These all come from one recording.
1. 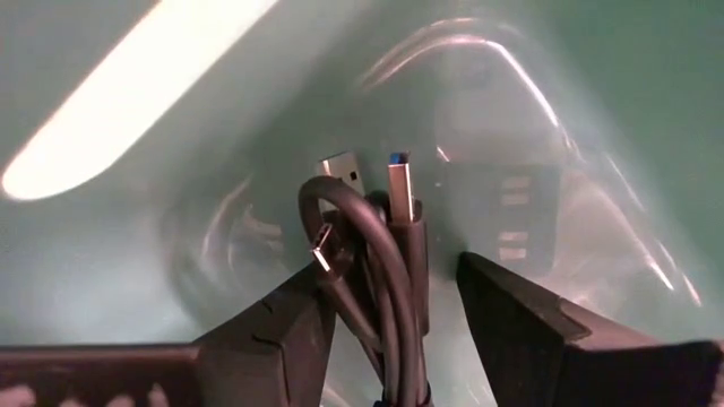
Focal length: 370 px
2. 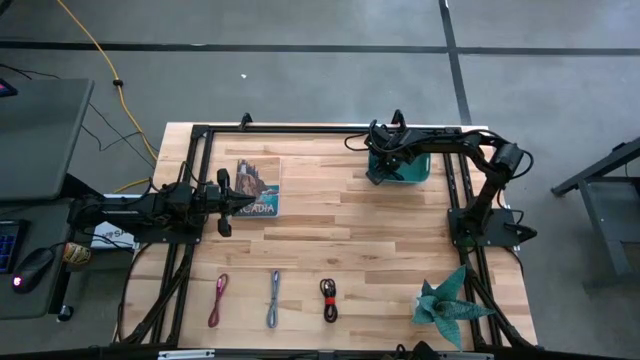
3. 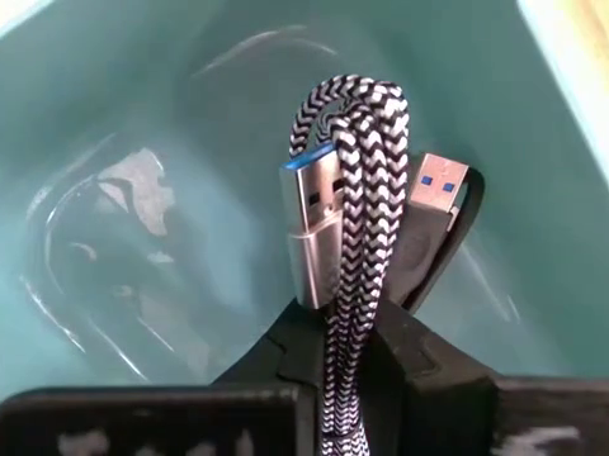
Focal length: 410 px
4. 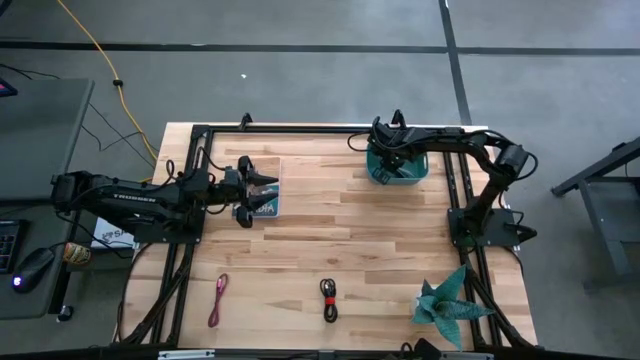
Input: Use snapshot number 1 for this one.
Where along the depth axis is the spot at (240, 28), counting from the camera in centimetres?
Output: ~10.3 cm
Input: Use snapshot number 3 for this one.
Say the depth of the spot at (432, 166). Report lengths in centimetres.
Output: ~13.0 cm
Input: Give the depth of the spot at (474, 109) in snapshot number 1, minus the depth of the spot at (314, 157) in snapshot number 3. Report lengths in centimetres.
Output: 3.9 cm
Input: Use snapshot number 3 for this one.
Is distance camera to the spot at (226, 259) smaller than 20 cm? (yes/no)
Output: yes
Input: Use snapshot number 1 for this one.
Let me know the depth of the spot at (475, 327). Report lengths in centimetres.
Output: ~9.4 cm
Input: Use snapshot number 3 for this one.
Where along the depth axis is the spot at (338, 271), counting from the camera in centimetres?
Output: ~7.7 cm
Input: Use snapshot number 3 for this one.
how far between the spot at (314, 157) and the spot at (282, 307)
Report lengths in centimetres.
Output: ~7.3 cm
